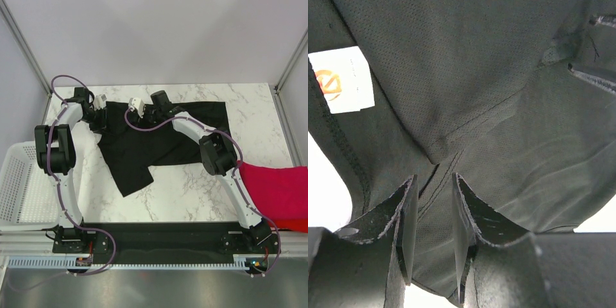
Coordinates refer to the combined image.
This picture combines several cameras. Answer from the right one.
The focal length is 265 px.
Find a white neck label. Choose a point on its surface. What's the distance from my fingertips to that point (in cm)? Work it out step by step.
Where the fingertips would meet: at (433, 180), depth ~ 14.9 cm
White neck label: at (341, 79), depth ~ 12.8 cm
Ahead = object depth - fingertip depth = 12.8 - 14.9 = -2.1 cm
Right of the fingertips ~ -4.4 cm
Down from the fingertips ~ -5.2 cm
Straight-line distance = sqrt(ahead**2 + right**2 + down**2) = sqrt((-2.1)**2 + (-4.4)**2 + (-5.2)**2) = 7.1 cm
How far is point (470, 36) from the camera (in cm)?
14.8
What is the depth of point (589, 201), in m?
0.292
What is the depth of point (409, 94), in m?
0.147
